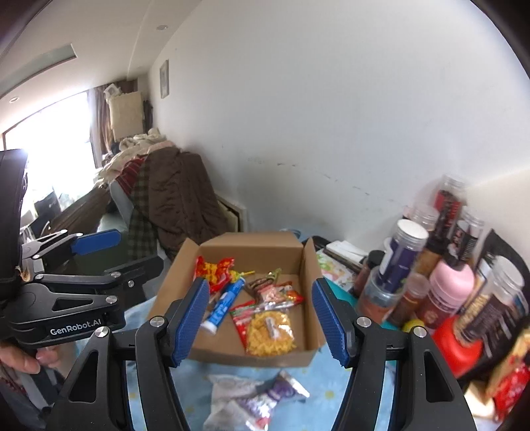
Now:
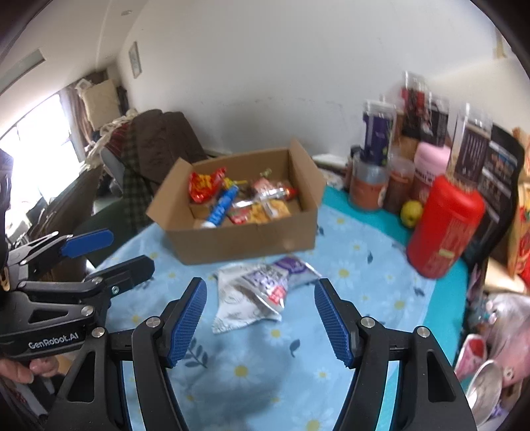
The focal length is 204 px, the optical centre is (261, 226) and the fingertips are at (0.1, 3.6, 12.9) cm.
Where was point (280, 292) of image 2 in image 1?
[266, 420]
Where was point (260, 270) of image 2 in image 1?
[252, 398]
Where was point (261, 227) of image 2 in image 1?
[260, 358]
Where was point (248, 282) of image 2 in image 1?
[239, 406]
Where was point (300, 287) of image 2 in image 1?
[288, 403]
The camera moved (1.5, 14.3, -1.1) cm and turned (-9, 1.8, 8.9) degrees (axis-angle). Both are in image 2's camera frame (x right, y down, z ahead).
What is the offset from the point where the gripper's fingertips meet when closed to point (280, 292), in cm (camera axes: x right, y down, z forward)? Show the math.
Same point in image 1: (266, 420)
Lens distortion: too large to triangulate
Depth ≈ 22.9 cm
Right of the camera ≈ 2.2 cm
Down from the camera ≈ 7.7 cm
Offset = (right, down, depth) − fingertips = (2.2, 7.7, 22.9) − (0.1, 3.6, 12.9) = (2.1, 4.1, 10.0) cm
Between the fingers? no
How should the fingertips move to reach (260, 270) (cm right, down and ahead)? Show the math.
Same point in image 1: (252, 398)
Lens distortion: too large to triangulate
Depth ≈ 25.1 cm
Right of the camera = (x − centre x) × depth / focal length = (260 − 261) × 25.1 / 204 = -0.1 cm
Down from the camera = (y − centre y) × depth / focal length = (270 − 226) × 25.1 / 204 = 5.4 cm
Offset = (right, down, depth) − fingertips = (-0.1, 5.4, 25.1) − (0.1, 3.6, 12.9) = (-0.2, 1.8, 12.2) cm
Between the fingers? no
